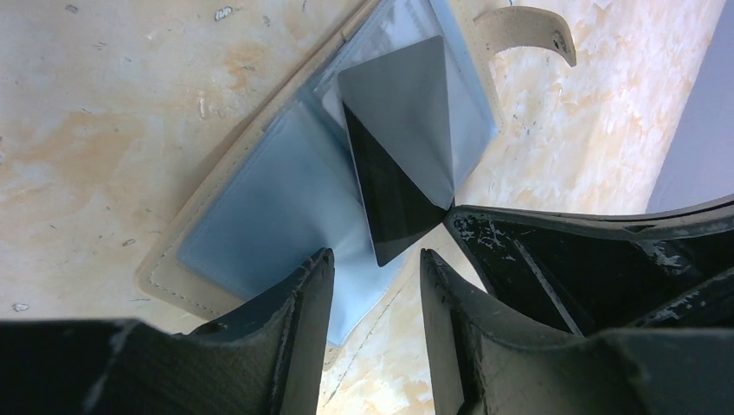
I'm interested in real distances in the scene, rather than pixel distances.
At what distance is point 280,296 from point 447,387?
0.045 m

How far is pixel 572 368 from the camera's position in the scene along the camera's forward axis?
0.129ft

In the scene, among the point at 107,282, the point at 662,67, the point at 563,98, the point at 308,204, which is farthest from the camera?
the point at 662,67

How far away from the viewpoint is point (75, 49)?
8.9 centimetres

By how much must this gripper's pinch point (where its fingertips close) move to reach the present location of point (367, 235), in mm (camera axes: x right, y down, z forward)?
(-2, -7, 13)

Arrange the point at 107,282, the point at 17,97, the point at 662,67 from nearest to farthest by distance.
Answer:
the point at 17,97 → the point at 107,282 → the point at 662,67

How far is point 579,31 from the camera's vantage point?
23.3cm

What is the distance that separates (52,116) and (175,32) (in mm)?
37

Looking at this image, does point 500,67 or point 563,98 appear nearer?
point 500,67

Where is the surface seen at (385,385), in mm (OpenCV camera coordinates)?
(7, 103, 216)

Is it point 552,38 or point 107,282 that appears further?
point 552,38

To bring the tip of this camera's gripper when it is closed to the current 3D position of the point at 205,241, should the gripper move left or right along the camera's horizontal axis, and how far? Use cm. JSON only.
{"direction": "left", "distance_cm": 5.5}

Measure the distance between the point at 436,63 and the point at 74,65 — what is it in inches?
4.78

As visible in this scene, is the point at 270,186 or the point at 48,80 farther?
the point at 270,186

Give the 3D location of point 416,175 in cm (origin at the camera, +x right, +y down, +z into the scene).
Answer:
(1.9, -1.4, 16.2)

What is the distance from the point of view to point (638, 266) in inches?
4.88

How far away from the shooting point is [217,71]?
0.110 metres

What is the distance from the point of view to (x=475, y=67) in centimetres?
17.7

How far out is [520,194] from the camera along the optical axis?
24.8 centimetres

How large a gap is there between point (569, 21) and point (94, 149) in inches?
9.75

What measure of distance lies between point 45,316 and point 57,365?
3.78 inches

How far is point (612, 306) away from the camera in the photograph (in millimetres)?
131

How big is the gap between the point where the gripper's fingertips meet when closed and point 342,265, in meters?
0.018

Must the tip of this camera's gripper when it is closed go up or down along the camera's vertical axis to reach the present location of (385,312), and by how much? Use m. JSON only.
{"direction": "down", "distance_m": 0.036}

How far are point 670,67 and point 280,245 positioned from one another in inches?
16.69

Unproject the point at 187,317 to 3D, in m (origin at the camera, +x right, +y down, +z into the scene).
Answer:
(-0.064, 0.038, 0.127)

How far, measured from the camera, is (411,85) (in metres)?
0.149
